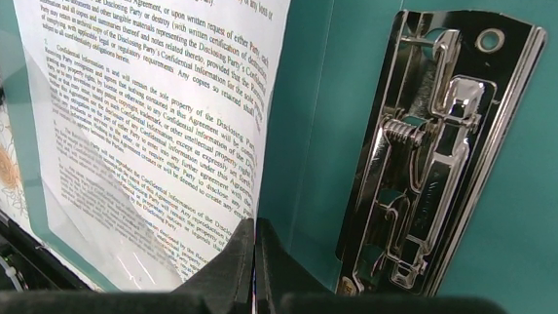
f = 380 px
[request] If a crop mistakenly cut the part of the paper near 152,38 out of the photo, which half was removed, right or left?
[reply] left
[request] If the robot kept only the right half of the image, would the part of the paper near 152,38 still be visible?
[reply] no
[request] To centre the metal clip near 457,69 in view, should the wrist camera pan left or right?
[reply] right
